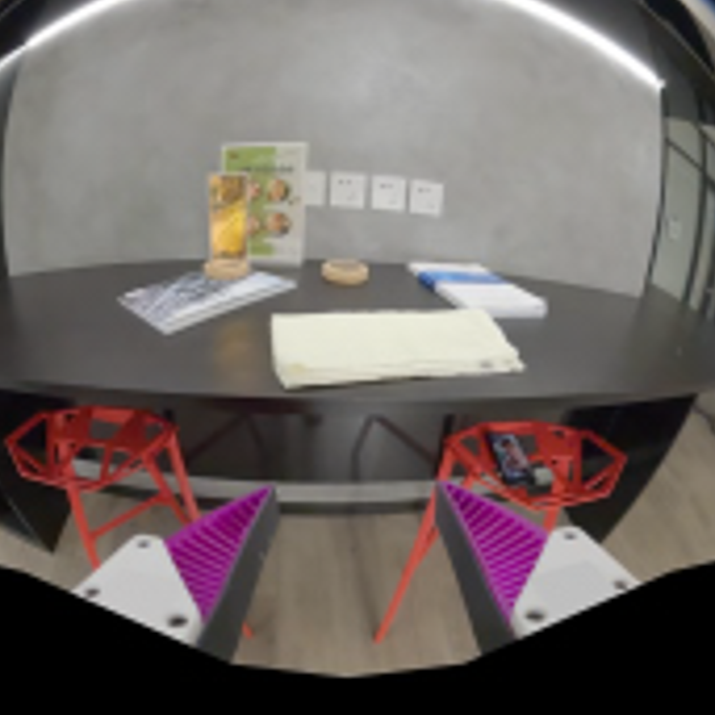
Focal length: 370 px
distance camera the point at x=223, y=248
Measure in millimeters. 710mm
farther from camera: the point at x=73, y=395 or the point at x=186, y=441? The point at x=186, y=441
What is the true 3D distance from the point at x=186, y=441 to the point at x=73, y=395, in millimeters? 981mm
Depth estimate for the point at x=206, y=487, please. Measure in millimeters. 1341mm
Estimate the extra distance from the camera to the point at x=349, y=591 compared with the point at x=399, y=60. Measure in millimeters. 415mm
If I drew a straight line from the point at x=278, y=382 to the point at x=223, y=248, how long would it be, in millimeters? 418mm
distance from camera to the point at x=278, y=382, in millimeters? 438mm
